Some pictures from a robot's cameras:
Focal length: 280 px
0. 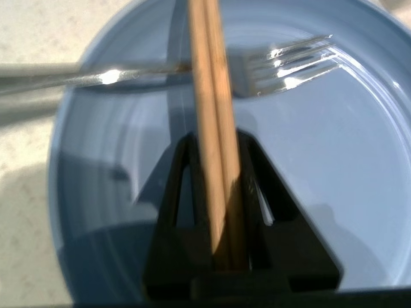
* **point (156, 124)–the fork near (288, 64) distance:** 0.08 meters
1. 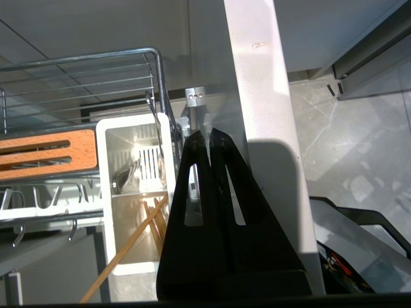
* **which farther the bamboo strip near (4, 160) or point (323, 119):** Point (323, 119)
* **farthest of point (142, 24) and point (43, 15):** Point (142, 24)
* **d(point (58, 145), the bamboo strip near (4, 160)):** 0.06 meters
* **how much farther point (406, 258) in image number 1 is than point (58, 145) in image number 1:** 0.33 meters
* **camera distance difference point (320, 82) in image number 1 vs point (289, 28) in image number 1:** 0.32 meters
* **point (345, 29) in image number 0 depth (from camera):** 0.16 meters
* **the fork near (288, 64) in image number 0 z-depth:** 0.16 meters
